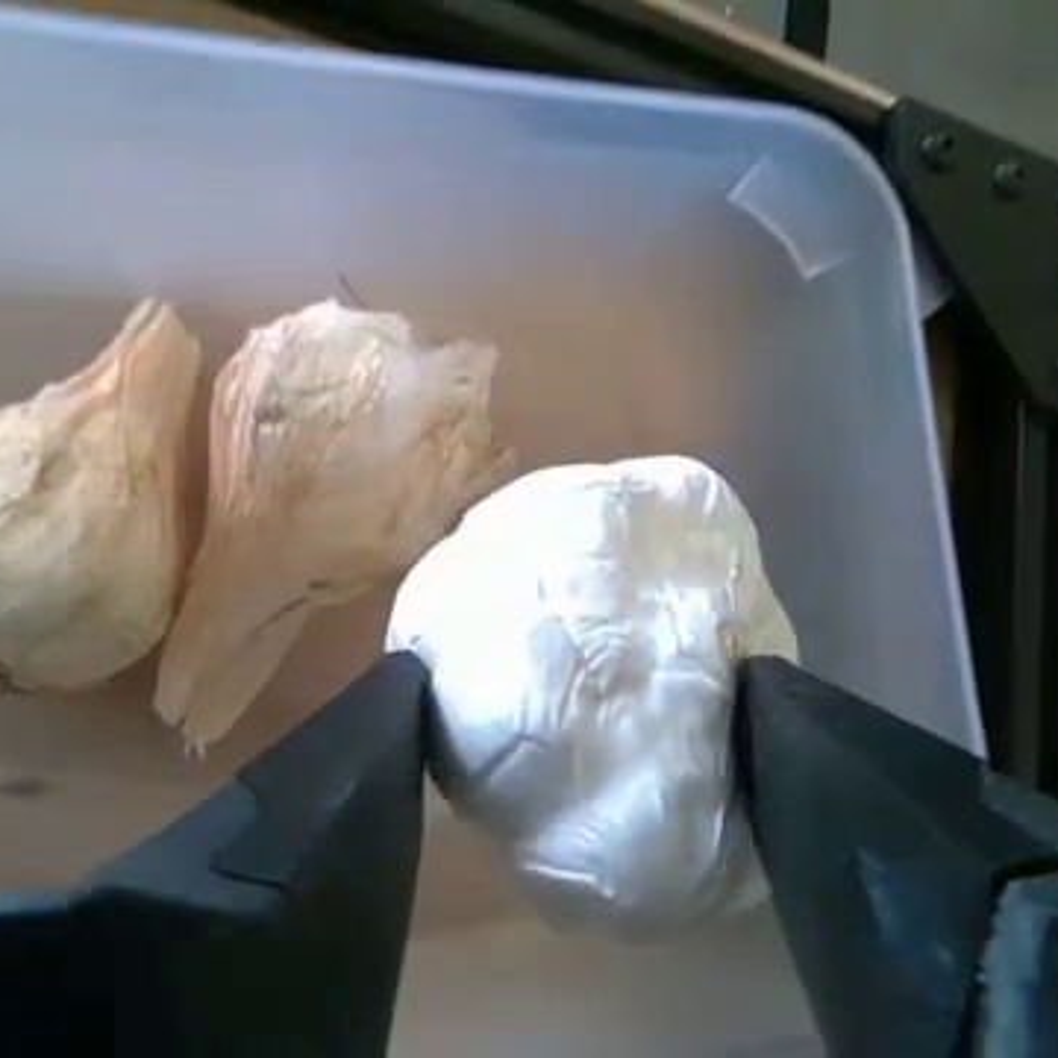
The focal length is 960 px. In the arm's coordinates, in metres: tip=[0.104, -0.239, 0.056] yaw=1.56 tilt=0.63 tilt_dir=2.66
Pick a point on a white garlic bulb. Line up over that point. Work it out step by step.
White garlic bulb: at (595, 671)
Where the gripper would land: (601, 694)
Offset right in the picture ≈ -0.007 m
Offset up in the picture ≈ 0.002 m
Picture right, in the arm's axes = (cos(yaw), sin(yaw)) = (cos(1.56), sin(1.56)) = (0.011, 1.000)
Picture up, in the arm's axes = (-sin(yaw), cos(yaw)) = (-1.000, 0.011)
Move = offset right · picture right + offset up · picture up = -0.007 · (0.011, 1.000) + 0.002 · (-1.000, 0.011) = (-0.002, -0.007) m
Target = tip + move = (0.104, -0.239) + (-0.002, -0.007) = (0.102, -0.246) m
Length of the move = √((-0.002)² + (-0.007)²) = 0.007 m
Already lined up (within 0.02 m)? 0.007 < 0.02, so yes
